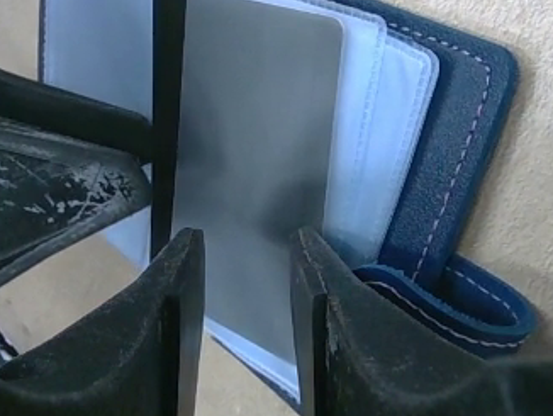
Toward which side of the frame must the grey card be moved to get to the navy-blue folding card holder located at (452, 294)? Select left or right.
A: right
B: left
A
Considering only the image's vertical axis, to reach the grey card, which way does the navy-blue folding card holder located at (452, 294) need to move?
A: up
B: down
A
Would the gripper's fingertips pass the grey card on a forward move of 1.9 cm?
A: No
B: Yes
A
